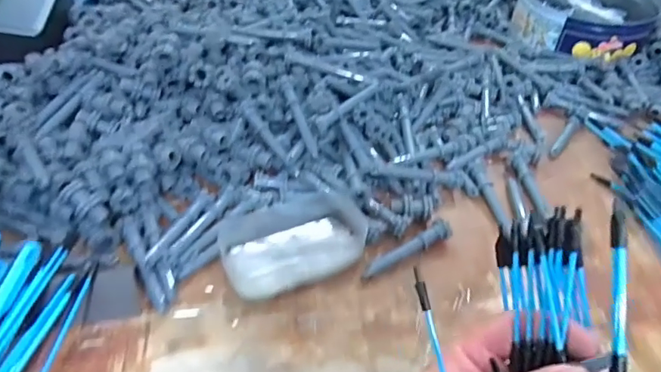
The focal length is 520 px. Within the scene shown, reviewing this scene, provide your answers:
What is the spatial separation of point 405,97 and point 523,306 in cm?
38.0

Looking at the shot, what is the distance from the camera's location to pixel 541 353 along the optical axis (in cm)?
24.3

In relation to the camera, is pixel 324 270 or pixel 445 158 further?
pixel 445 158

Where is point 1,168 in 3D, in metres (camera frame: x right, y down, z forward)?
(-0.289, -0.015, 0.457)

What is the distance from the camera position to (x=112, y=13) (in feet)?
2.028

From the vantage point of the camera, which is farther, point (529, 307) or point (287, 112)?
point (287, 112)

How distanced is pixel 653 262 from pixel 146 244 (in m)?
0.454

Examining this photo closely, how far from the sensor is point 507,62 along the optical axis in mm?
710

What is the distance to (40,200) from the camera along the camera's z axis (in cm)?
44.5

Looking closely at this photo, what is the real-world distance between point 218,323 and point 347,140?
22.6cm

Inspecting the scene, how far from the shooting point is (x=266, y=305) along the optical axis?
0.415 meters

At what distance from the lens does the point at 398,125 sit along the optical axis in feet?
1.909

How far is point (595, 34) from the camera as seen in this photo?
2.384 ft

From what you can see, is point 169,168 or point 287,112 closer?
point 169,168

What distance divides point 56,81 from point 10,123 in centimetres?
6.8

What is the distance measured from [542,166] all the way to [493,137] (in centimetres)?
6.3

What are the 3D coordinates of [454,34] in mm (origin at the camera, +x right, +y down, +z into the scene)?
(185, -227, 782)

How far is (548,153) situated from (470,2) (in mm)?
358

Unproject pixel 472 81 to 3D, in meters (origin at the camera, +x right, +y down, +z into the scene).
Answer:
(0.175, -0.129, 0.644)

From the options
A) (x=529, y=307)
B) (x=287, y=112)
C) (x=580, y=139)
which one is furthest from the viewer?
(x=580, y=139)

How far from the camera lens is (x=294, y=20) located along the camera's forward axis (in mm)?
618

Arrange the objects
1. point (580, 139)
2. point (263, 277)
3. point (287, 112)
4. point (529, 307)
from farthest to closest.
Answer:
point (580, 139) > point (287, 112) > point (263, 277) > point (529, 307)

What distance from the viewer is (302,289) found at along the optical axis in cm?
42.8
